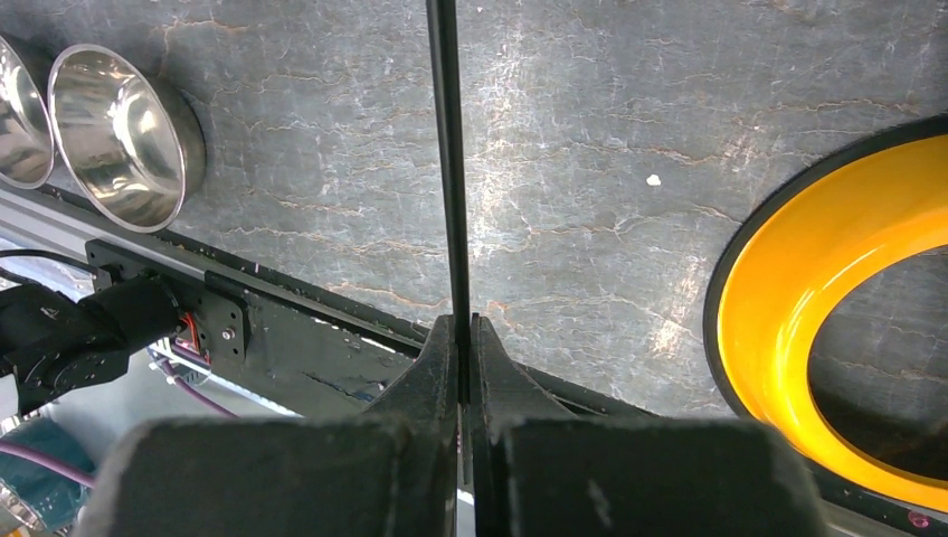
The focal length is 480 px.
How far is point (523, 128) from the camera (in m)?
0.284
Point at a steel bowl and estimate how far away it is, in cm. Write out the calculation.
Location: (126, 131)
Opposite edges: (49, 84), (192, 192)
Apparent size = √((192 - 49)² + (192 - 84)²) = 179 px
Actual size ≈ 13.6 cm
Depth = focal length · actual size / apparent size = 480 · 13.6 / 179 = 36.5 cm
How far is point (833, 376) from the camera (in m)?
0.272
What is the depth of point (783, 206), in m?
0.246
